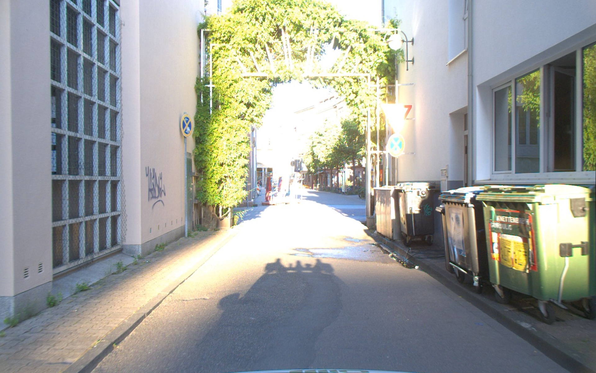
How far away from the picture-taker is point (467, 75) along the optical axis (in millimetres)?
9444

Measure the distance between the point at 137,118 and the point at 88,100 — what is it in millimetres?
1623

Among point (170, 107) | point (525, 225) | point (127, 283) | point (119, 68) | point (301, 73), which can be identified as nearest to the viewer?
point (525, 225)

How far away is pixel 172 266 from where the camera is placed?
875cm

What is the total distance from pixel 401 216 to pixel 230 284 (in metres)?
5.99

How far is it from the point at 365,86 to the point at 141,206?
8.66 metres

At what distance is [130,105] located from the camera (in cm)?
940

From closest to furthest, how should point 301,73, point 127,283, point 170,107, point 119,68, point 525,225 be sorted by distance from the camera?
point 525,225 → point 127,283 → point 119,68 → point 170,107 → point 301,73

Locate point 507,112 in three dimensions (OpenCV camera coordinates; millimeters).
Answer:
(3620, -1194, 8844)

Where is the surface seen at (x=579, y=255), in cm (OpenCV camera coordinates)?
(272, 68, 493)

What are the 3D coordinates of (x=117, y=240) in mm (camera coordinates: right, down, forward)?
(-3452, 1005, 9326)

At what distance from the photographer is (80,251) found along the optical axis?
7.47 metres

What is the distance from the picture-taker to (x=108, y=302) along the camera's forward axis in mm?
6085

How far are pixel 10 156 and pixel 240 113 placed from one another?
35.3 ft

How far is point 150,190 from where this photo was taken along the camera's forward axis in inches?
394

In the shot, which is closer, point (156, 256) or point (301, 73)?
point (156, 256)

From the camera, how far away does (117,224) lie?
30.6 ft

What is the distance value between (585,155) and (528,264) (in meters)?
1.65

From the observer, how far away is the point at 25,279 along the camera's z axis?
5.23m

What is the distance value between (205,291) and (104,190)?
122 inches

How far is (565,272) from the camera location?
5001 millimetres

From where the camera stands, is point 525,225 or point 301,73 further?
point 301,73

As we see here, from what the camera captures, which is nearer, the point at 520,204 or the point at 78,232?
the point at 520,204
